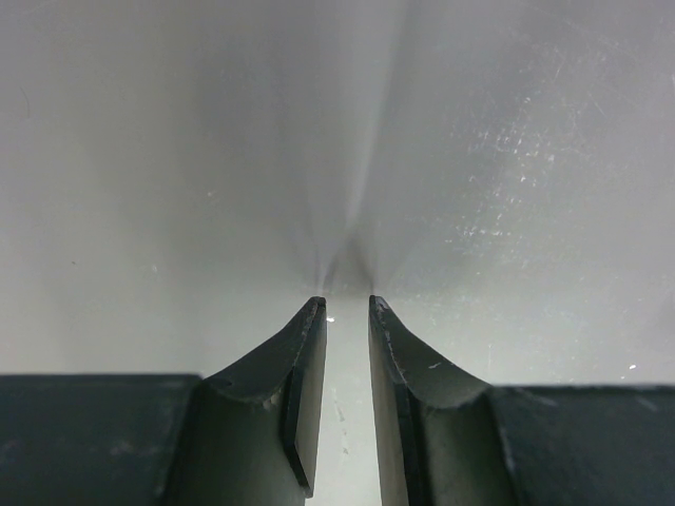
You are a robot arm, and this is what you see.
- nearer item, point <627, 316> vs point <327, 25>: point <327, 25>
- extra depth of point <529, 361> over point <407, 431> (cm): 12.5
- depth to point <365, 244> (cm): 14.4
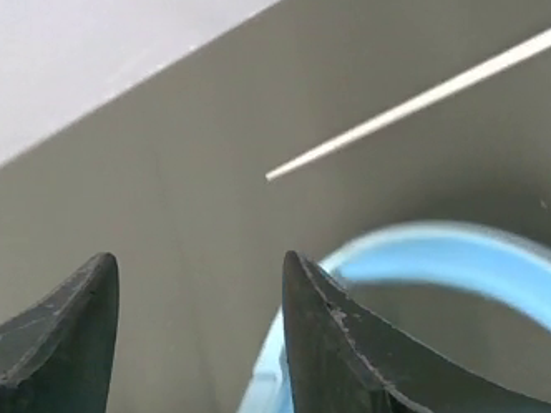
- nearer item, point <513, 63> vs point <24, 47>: point <513, 63>
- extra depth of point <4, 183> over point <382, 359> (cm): 45.5
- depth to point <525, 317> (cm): 30.9
